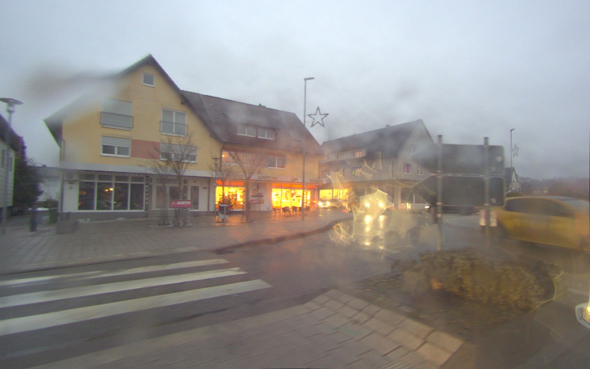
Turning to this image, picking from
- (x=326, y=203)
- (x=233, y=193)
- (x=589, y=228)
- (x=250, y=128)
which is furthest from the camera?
(x=326, y=203)

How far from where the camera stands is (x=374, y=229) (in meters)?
12.3

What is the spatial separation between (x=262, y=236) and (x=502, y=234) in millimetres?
7251

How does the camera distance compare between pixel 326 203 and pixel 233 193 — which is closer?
pixel 233 193

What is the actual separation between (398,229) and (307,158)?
72.9 feet

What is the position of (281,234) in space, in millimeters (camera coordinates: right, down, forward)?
(-537, 1532, 10168)

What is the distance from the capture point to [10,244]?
8.05 m

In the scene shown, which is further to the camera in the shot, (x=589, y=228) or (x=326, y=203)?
(x=326, y=203)

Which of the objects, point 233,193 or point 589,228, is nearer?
point 589,228

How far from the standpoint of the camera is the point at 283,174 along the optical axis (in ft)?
99.7

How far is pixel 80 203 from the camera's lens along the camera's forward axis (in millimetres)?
22089

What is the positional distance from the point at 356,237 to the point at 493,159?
19.5 ft

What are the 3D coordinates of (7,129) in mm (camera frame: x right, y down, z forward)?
(-12119, -2290, 12658)

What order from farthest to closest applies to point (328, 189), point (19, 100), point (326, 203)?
point (328, 189) > point (326, 203) > point (19, 100)

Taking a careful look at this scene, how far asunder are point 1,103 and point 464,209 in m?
17.4

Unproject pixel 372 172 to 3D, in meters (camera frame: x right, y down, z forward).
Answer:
(11.16, -2.05, 44.64)

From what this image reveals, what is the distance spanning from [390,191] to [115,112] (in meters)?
33.4

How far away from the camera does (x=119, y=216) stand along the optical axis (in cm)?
2336

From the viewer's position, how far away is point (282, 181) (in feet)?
104

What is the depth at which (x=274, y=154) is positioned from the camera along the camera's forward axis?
31424mm

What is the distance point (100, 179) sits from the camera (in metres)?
22.7

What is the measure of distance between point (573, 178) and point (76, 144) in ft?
97.2

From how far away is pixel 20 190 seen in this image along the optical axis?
36.5 metres
